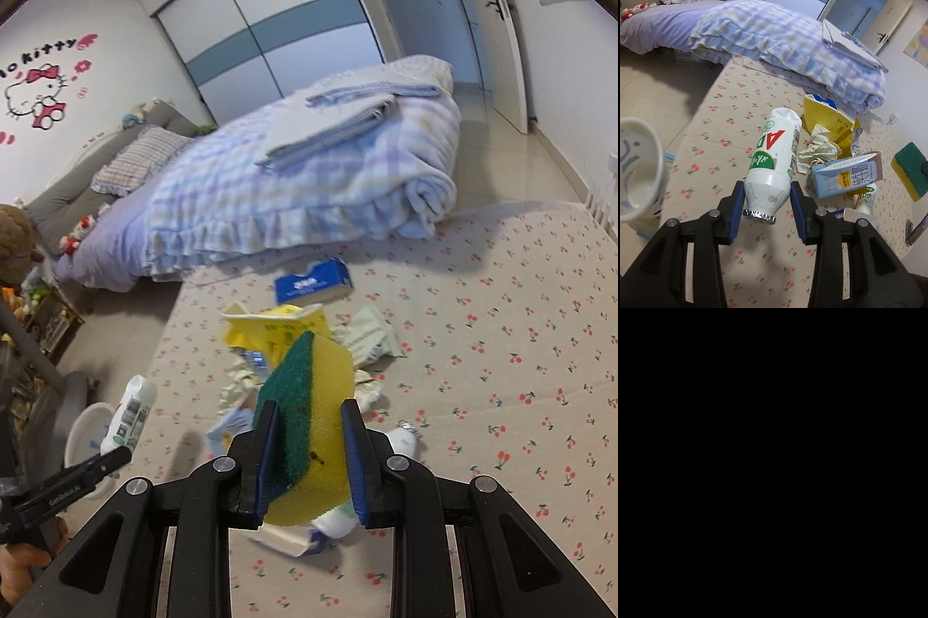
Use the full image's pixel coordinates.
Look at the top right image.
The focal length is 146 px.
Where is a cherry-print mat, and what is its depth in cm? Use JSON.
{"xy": [730, 100], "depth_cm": 27.2}
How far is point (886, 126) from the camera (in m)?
0.552
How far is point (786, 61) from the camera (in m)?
0.347
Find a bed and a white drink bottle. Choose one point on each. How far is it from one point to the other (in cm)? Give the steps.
Bed: pixel (763, 35), depth ≈ 32.9 cm
White drink bottle: pixel (775, 156), depth ≈ 11.6 cm
Difference in the image plane ≈ 33.4 cm
Depth difference = 32.9 - 11.6 = 21.3 cm
Straight-line distance = √(difference in the image plane² + depth difference²) = √(33.4² + 21.3²) = 39.6 cm
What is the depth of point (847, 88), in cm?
36.7
